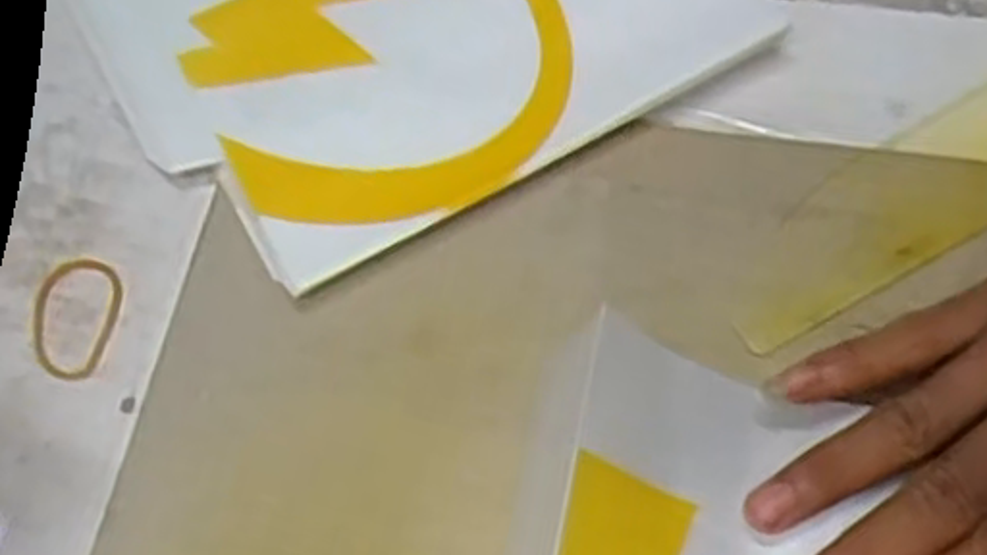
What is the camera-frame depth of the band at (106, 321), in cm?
36.3
